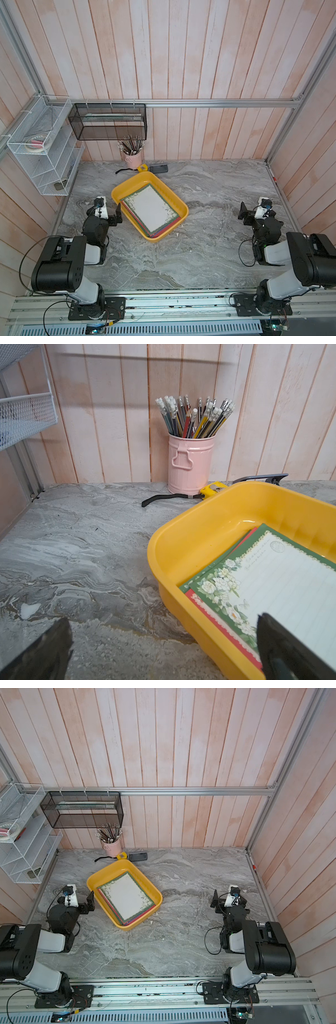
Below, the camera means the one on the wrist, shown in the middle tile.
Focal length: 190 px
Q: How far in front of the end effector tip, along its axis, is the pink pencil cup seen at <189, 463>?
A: 11.7 inches.
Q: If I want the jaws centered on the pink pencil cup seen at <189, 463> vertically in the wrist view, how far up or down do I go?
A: Up by 0.4 inches.
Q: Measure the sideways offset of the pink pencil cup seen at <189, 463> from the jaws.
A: Right by 1.9 inches.
